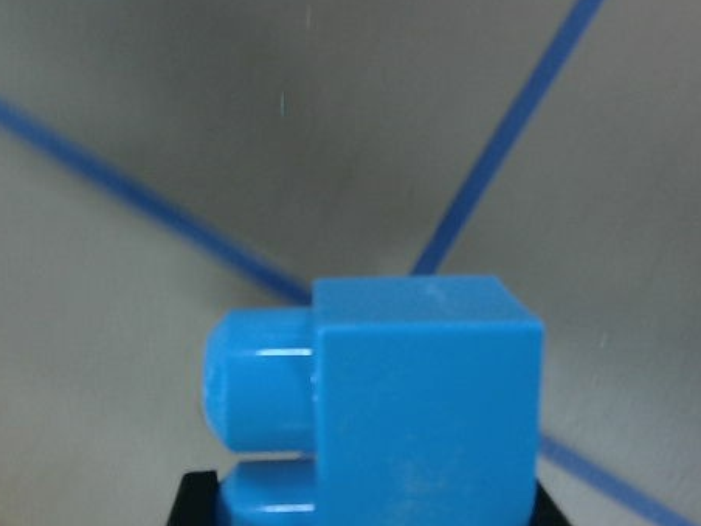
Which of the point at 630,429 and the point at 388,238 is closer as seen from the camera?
the point at 388,238

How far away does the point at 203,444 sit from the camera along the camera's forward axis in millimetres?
325

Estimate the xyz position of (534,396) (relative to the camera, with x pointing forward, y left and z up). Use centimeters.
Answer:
(12.9, -3.2, -2.3)

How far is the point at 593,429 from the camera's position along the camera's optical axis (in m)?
0.341

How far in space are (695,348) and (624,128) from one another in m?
0.107

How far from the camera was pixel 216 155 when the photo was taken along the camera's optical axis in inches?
11.92

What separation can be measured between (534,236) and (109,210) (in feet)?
0.608

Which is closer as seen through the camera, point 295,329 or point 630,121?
point 295,329

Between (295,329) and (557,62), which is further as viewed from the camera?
(557,62)

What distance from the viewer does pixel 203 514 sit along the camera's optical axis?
0.423 feet

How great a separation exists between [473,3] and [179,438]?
229 millimetres

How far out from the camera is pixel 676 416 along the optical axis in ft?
1.127

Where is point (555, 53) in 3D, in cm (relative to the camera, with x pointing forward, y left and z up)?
(30.8, -8.7, 8.9)

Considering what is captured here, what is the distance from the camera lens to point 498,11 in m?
0.302

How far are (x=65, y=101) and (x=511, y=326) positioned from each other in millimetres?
235

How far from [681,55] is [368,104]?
13.5 cm

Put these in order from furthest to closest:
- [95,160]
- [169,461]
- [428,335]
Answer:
[169,461]
[95,160]
[428,335]

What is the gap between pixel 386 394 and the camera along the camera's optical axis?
12.9 centimetres

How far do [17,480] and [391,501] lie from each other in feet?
0.819

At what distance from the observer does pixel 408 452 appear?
13.1 cm

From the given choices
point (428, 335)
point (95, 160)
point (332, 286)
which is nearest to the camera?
point (428, 335)

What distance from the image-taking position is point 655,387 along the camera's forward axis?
1.115 ft

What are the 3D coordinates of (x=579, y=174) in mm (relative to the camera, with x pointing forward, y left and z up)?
(318, -99, 39)
